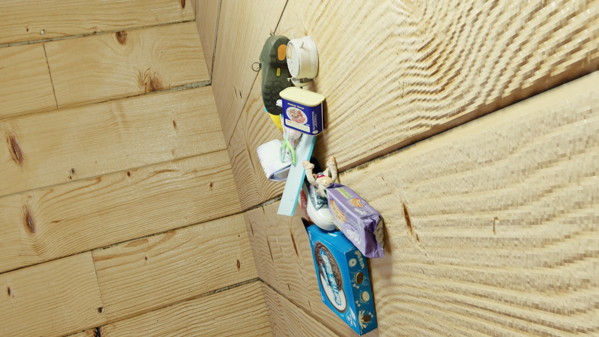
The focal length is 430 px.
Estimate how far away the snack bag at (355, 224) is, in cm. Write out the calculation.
Endpoints: (326, 188), (383, 250)
Real size ≈ 18.7 cm
Size in pixels = √((383 − 326)² + (250 − 188)²) = 84 px
Distance from the camera = focal length × real size / size in pixels = 430 × 18.7 / 84 = 95.7 cm
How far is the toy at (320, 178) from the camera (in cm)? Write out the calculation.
Endpoints: (303, 161), (326, 197)
Real size ≈ 10.7 cm
Size in pixels = √((326 − 303)² + (197 − 161)²) = 43 px
Distance from the camera = focal length × real size / size in pixels = 430 × 10.7 / 43 = 107.0 cm
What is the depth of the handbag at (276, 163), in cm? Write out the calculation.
Endpoints: (267, 142), (284, 180)
Real size ≈ 13.4 cm
Size in pixels = √((284 − 267)² + (180 − 142)²) = 42 px
Distance from the camera = focal length × real size / size in pixels = 430 × 13.4 / 42 = 137.2 cm
